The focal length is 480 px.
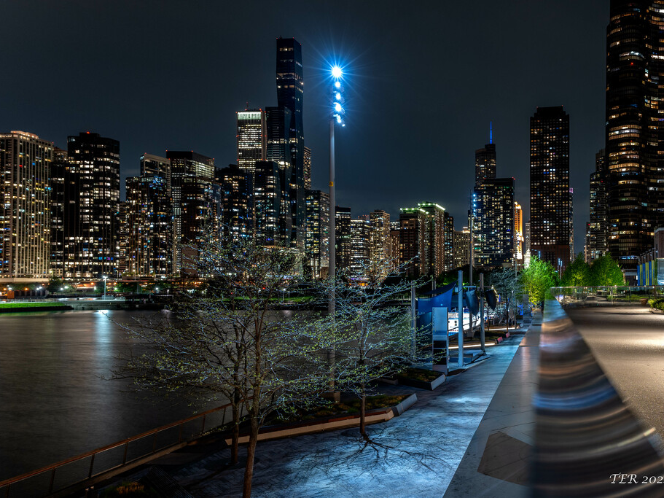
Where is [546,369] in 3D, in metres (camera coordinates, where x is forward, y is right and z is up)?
(21.78, 9.50, -5.35)

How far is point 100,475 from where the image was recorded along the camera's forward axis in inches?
539

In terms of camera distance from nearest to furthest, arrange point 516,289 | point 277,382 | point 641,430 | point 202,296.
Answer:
point 277,382
point 641,430
point 202,296
point 516,289

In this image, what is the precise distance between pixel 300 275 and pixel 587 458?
26.4ft

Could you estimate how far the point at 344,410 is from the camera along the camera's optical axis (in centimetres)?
1523

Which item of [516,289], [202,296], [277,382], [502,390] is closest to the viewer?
[277,382]

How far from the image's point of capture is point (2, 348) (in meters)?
52.1

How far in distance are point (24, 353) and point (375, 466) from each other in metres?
49.2

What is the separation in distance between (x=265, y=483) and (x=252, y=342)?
10.3 feet

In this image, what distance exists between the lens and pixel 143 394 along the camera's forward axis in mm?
29825

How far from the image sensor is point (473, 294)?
97.2 feet

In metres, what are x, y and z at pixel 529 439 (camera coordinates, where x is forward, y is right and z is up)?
(12.34, 4.97, -4.80)

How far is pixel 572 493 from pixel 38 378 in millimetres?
37727

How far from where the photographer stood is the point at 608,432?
40.3ft

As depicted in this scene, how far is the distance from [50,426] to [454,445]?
815 inches

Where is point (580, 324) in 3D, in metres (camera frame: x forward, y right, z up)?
(39.65, 20.02, -6.14)

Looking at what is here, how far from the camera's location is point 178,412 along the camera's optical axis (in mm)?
25044

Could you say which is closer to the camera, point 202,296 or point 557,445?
point 557,445

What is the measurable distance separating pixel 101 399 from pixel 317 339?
23113 millimetres

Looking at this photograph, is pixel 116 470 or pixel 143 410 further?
pixel 143 410

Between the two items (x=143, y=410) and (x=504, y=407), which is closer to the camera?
(x=504, y=407)

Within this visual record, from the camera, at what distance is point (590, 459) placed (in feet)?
35.5

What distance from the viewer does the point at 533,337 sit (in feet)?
113
